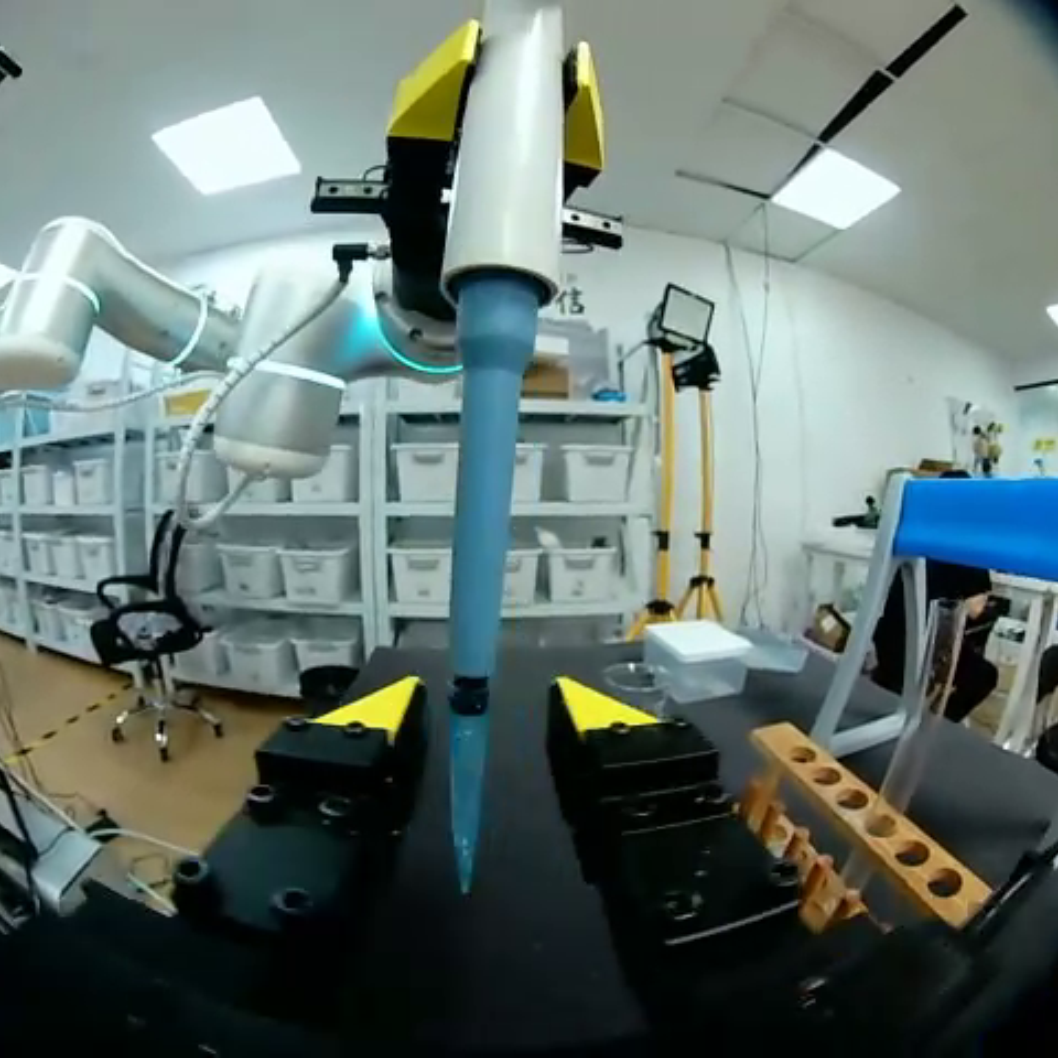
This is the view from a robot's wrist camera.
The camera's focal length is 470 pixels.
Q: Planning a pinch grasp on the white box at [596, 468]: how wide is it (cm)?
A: 27.0 centimetres
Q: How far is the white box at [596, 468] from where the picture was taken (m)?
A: 1.851 metres
